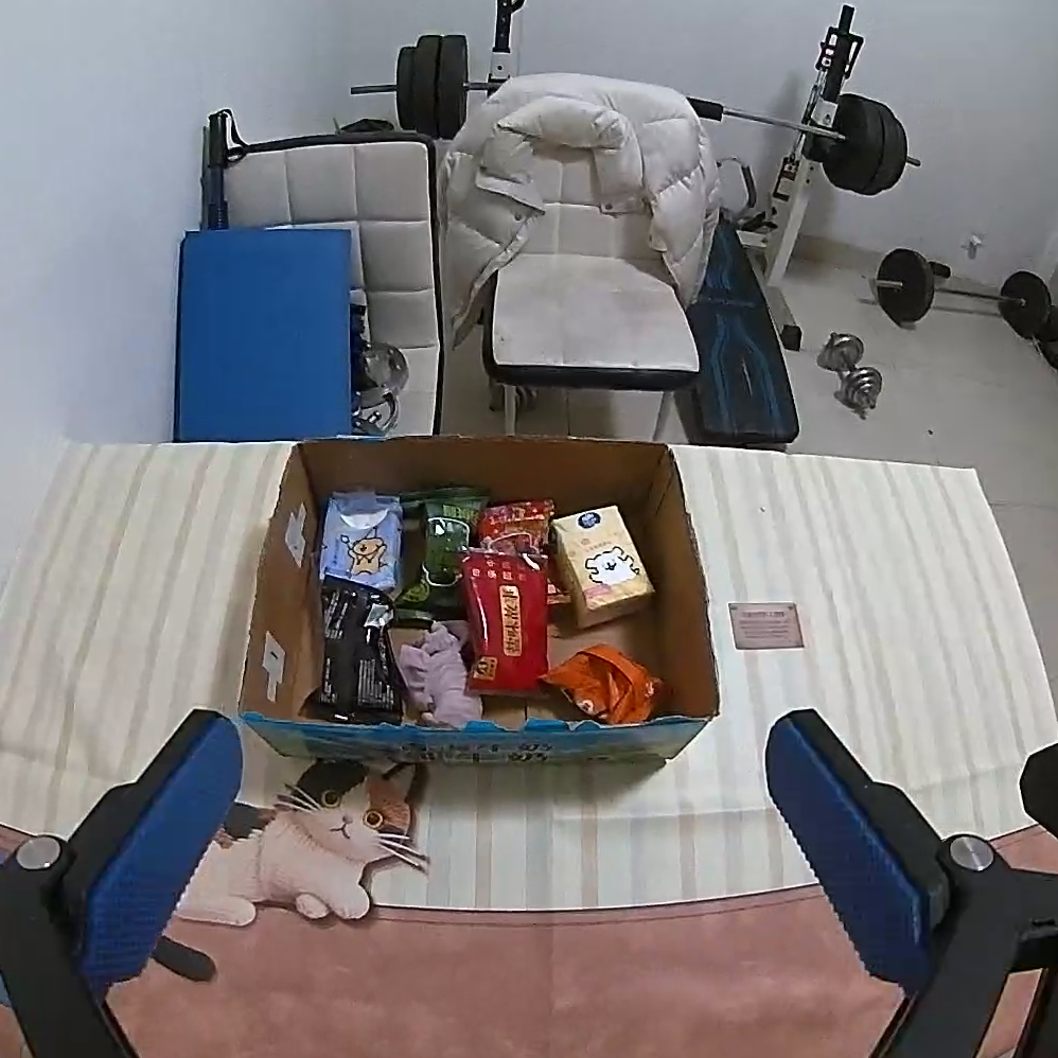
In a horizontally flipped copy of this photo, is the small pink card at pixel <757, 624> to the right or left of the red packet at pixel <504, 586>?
Left
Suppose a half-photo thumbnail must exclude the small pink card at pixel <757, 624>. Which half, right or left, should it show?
Left
